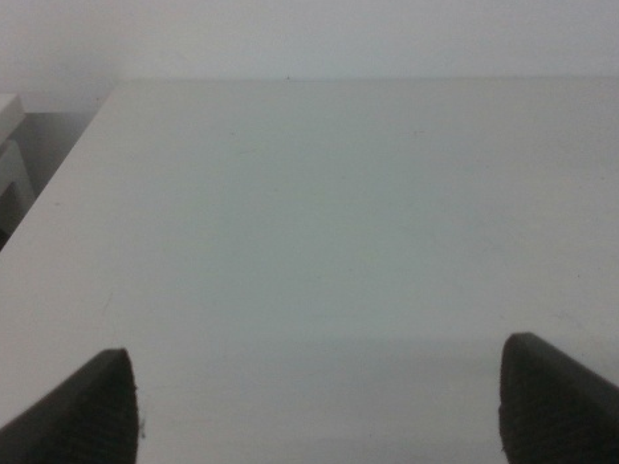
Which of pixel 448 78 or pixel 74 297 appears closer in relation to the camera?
pixel 74 297

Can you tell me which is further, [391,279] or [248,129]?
[248,129]

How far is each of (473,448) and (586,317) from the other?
0.365 feet

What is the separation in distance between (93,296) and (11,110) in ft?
1.086

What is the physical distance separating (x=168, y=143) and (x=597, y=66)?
42.9 cm

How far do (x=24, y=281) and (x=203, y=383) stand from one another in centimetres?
14.2

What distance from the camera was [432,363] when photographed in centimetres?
29.9

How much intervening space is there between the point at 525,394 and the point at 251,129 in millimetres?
449

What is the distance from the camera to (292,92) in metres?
0.601

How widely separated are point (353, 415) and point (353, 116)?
0.337 metres

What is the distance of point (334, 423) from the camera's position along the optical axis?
270 millimetres

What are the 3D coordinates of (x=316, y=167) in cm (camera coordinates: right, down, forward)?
(0.5, -5.0, 46.7)

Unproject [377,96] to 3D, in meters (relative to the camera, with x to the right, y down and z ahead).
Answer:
(0.066, -0.133, 0.590)

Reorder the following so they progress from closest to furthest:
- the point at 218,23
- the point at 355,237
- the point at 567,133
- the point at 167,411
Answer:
the point at 167,411 → the point at 355,237 → the point at 567,133 → the point at 218,23

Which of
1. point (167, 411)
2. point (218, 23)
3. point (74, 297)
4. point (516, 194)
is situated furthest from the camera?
point (218, 23)

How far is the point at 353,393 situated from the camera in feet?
0.933

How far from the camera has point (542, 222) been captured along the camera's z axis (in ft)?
1.311

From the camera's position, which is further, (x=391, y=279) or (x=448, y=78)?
(x=448, y=78)

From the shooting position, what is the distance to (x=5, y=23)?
596mm

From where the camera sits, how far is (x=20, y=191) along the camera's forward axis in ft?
2.015

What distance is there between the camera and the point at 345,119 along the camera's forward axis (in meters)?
0.543

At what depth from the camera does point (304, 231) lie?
0.396 meters

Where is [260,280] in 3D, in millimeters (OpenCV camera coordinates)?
(-29, 29, 355)
